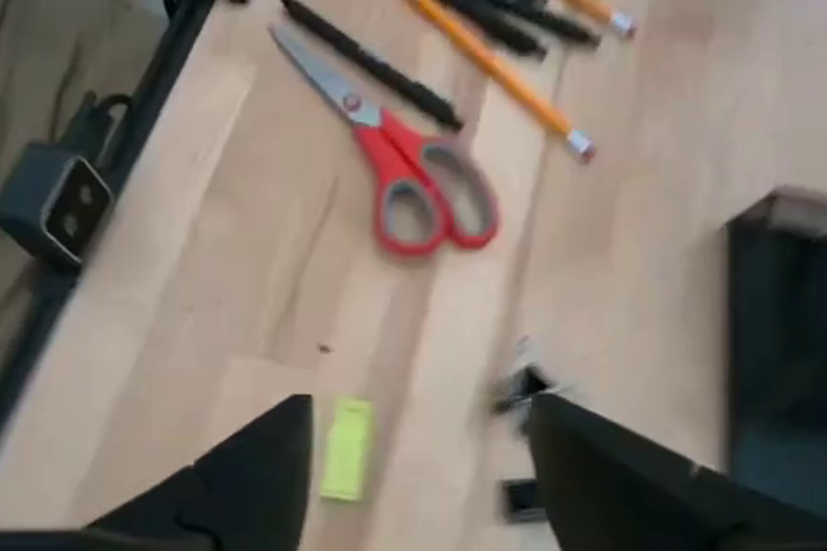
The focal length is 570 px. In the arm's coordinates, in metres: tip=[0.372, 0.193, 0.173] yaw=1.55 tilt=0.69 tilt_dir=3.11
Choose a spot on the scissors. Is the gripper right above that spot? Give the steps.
Scissors: pixel (430, 176)
Spot straight below the gripper: (380, 477)
Offset right in the picture ~ 0.029 m
Offset up in the picture ~ 0.166 m
Picture right, in the arm's axes = (cos(yaw), sin(yaw)) = (cos(1.55), sin(1.55)) = (0.021, 1.000)
Picture up, in the arm's axes = (-sin(yaw), cos(yaw)) = (-1.000, 0.021)
Move = offset right * picture right + offset up * picture up = 0.029 * (0.021, 1.000) + 0.166 * (-1.000, 0.021) = (-0.165, 0.032) m
Goal = tip + move = (0.372, 0.193) + (-0.165, 0.032) = (0.207, 0.225) m
Distance to move = sqrt((-0.165)**2 + 0.032**2) = 0.168 m
Lined up (within 0.02 m)? 0.168 >= 0.02, so no
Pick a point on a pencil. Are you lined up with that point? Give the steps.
Pencil: pixel (465, 41)
Spot straight below the gripper: (380, 477)
Offset right in the picture ~ 0.055 m
Offset up in the picture ~ 0.272 m
Picture right, in the arm's axes = (cos(yaw), sin(yaw)) = (cos(1.55), sin(1.55)) = (0.021, 1.000)
Picture up, in the arm's axes = (-sin(yaw), cos(yaw)) = (-1.000, 0.021)
Move = offset right * picture right + offset up * picture up = 0.055 * (0.021, 1.000) + 0.272 * (-1.000, 0.021) = (-0.271, 0.061) m
Goal = tip + move = (0.372, 0.193) + (-0.271, 0.061) = (0.101, 0.254) m
Distance to move = sqrt((-0.271)**2 + 0.061**2) = 0.278 m
Lined up (within 0.02 m)? 0.278 >= 0.02, so no
